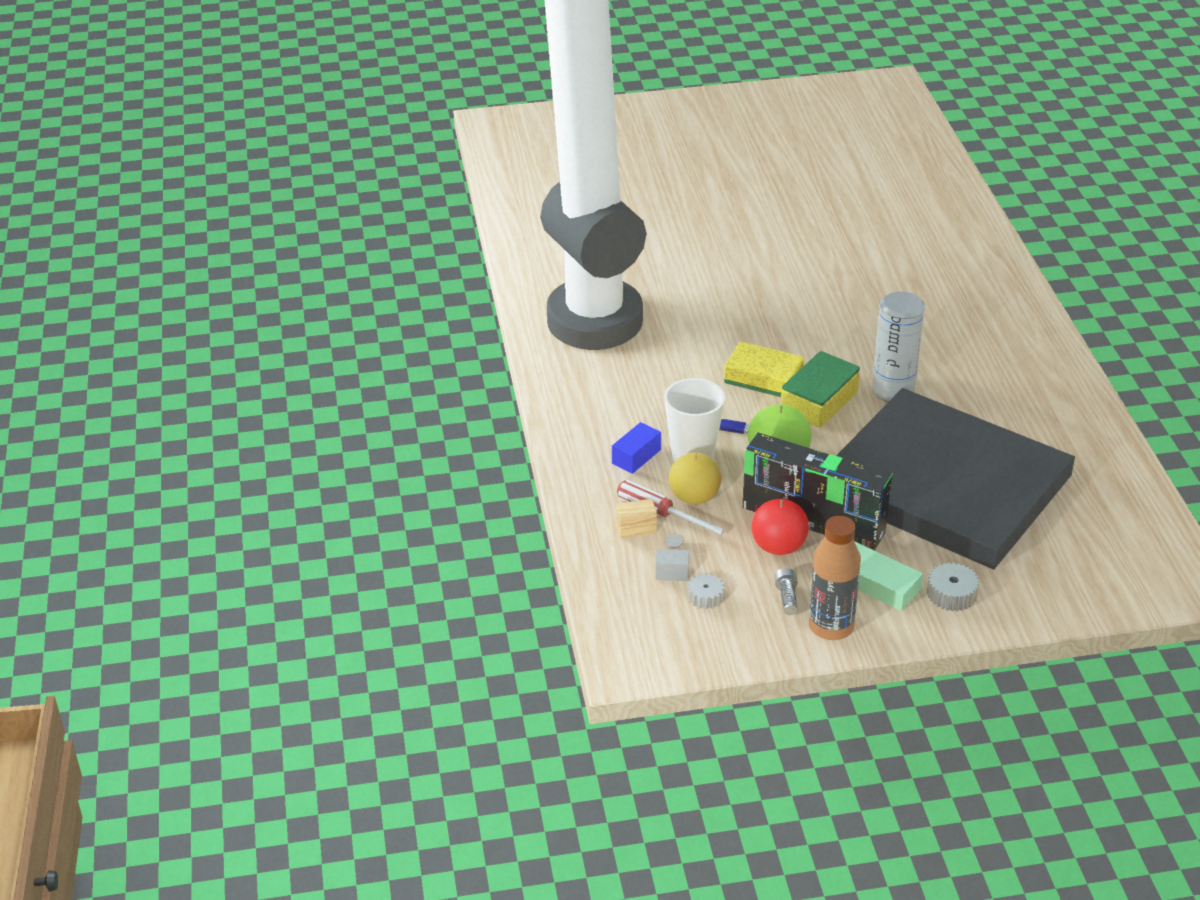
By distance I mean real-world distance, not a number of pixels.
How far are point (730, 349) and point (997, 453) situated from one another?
0.386m

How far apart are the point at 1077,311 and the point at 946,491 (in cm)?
196.9

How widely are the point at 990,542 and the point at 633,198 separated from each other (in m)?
0.849

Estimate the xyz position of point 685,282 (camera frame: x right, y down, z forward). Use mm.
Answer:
(113, -222, 2541)

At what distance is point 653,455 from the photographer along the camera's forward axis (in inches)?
89.06

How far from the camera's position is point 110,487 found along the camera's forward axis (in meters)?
3.612

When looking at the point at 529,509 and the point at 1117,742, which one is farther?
the point at 529,509

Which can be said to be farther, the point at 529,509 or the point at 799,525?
the point at 529,509

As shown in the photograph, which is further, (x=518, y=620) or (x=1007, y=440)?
(x=518, y=620)

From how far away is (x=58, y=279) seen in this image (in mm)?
4149

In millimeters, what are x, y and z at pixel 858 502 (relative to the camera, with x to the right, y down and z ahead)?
(283, 58, 2100)

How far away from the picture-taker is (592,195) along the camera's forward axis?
2.305 metres

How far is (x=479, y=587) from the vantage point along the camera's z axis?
133.37 inches

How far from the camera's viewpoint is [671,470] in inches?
85.89

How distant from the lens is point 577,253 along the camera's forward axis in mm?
2330

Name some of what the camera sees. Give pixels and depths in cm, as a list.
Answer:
- gear (953,587): 205.4 cm
- sponge (761,368): 234.6 cm

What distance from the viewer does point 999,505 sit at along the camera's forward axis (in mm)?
2142

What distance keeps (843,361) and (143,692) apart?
4.799 feet
